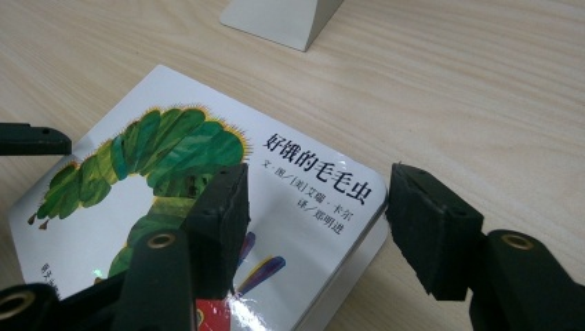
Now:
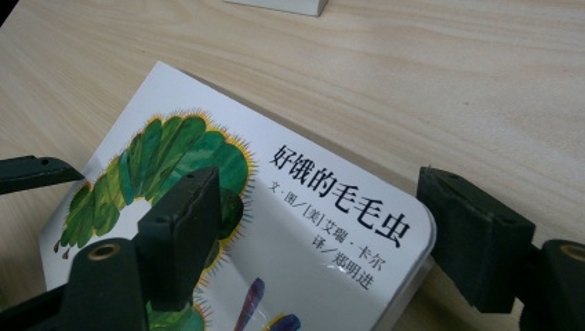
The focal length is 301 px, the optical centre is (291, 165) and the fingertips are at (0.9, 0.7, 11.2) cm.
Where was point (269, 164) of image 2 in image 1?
[262, 147]
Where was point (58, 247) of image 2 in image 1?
[34, 220]
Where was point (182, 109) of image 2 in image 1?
[182, 103]
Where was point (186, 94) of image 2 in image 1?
[187, 92]
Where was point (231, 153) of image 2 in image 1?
[228, 139]
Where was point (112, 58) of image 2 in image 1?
[101, 53]
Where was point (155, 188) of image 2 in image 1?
[151, 165]
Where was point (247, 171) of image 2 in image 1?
[243, 152]
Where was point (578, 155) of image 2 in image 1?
[476, 171]
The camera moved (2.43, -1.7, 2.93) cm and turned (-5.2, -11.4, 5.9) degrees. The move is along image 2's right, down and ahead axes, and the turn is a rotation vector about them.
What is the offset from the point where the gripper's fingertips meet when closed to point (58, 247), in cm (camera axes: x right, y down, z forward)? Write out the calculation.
In image 1: (34, 220)
Lens distortion: small
Corrected for the turn = (34, 220) rotated by (5.2, 11.4, -5.9) degrees = (131, 206)
Disparity in x = 131 - 58 = 73 px
Pixels from centre = 131 - 291 = -160 px
Depth = (focal length * move right - pixels from centre * move ahead) / disparity = (301 * 2.43 - (-160) * 2.93) / 73 = (731.43 - (-468.8)) / 73 = 1200.23 / 73 = 16.4 cm
Right of the camera ~ -12.9 cm
Down from the camera ~ 4.5 cm
From the fingertips = (right, down, depth) - fingertips = (-12.9, 4.5, 16.4) - (0.9, 0.7, 11.2) = (-13.8, 3.8, 5.2) cm
If I closed now, would that point be between the fingertips? no
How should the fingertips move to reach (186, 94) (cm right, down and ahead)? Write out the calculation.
In image 1: (187, 92)
Lens distortion: small
Corrected for the turn = (187, 92) rotated by (5.2, 11.4, -5.9) degrees = (241, 75)
Disparity in x = 241 - 186 = 55 px
Pixels from centre = 241 - 291 = -50 px
Depth = (focal length * move right - pixels from centre * move ahead) / disparity = (301 * 2.43 - (-50) * 2.93) / 55 = (731.43 - (-146.5)) / 55 = 877.93 / 55 = 16.0 cm
Right of the camera = (x - centre x) * depth / focal length = (186 - 291) * 16.0 / 301 = -5.6 cm
Down from the camera = (y - centre y) * depth / focal length = (94 - 165) * 16.0 / 301 = -3.8 cm
From the fingertips = (right, down, depth) - fingertips = (-5.6, -3.8, 16.0) - (0.9, 0.7, 11.2) = (-6.5, -4.5, 4.8) cm
If I closed now, would that point be between the fingertips? no
